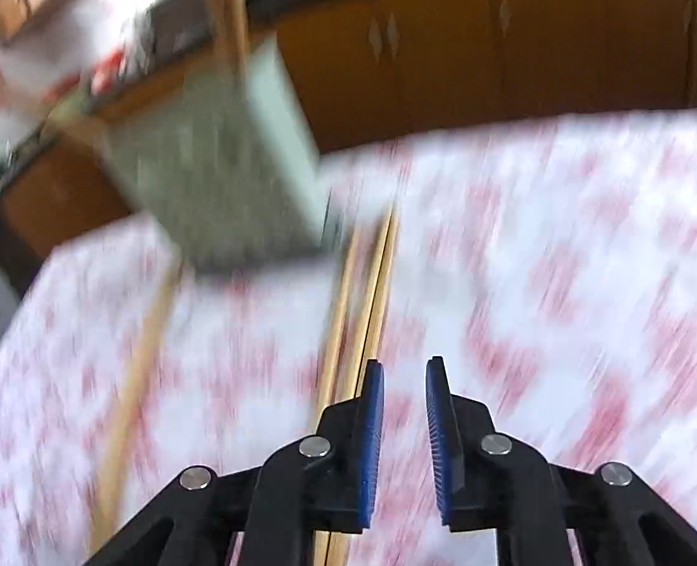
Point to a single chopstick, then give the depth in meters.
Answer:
(137, 374), 0.265 meters

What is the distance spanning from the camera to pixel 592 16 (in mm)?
890

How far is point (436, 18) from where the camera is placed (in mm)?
1034

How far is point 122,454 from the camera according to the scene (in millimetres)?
218

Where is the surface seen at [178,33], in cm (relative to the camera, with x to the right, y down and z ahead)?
(-91.1, -122.7, 155.2)

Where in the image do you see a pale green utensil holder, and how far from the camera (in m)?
[229, 165], 0.224 m

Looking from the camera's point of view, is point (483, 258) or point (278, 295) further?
point (278, 295)

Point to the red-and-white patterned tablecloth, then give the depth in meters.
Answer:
(660, 305), 0.165 meters

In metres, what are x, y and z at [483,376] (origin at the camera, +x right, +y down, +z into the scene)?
(0.066, 0.047, 0.182)

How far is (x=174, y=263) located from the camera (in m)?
0.35

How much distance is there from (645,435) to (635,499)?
0.11 metres

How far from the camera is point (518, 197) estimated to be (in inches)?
10.27

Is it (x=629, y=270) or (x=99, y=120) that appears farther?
(x=99, y=120)

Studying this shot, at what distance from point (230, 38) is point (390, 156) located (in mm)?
215

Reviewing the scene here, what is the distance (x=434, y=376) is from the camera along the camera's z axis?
106 millimetres

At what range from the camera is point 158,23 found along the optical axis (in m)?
1.51

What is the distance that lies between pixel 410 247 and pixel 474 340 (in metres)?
0.09

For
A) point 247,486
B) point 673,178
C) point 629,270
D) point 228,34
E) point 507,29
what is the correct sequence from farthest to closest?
point 507,29 → point 673,178 → point 629,270 → point 228,34 → point 247,486

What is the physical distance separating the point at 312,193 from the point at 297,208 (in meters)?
0.02

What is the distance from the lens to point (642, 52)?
3.016 feet
